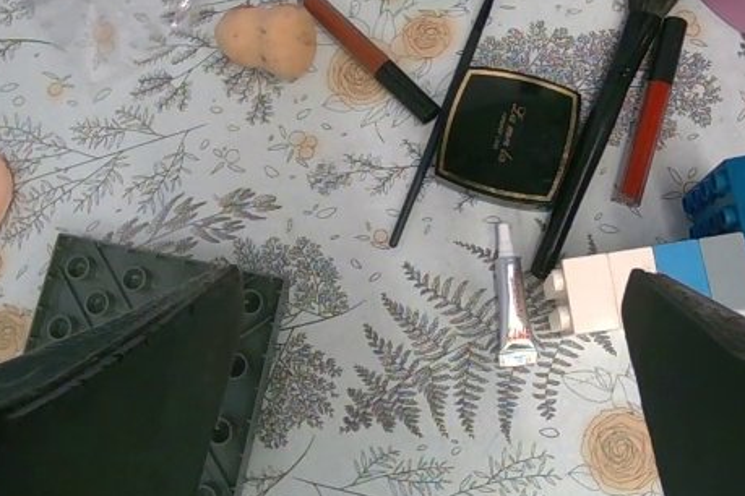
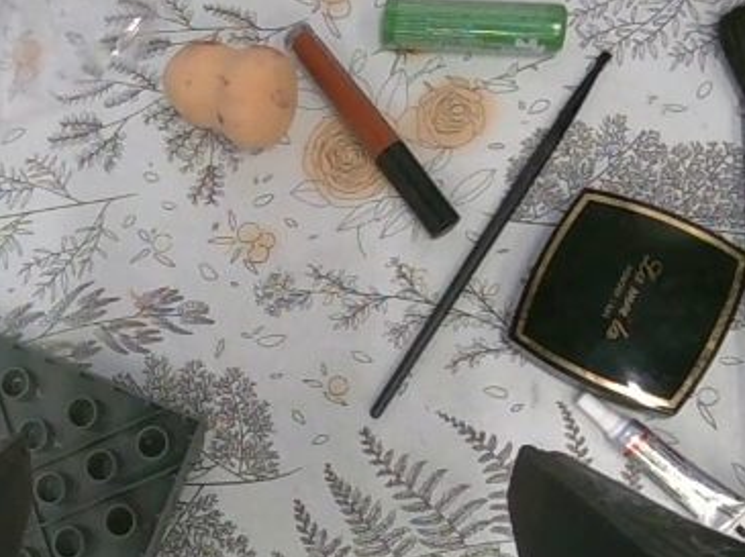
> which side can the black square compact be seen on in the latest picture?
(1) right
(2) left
(1) right
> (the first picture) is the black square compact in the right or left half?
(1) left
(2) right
(2) right
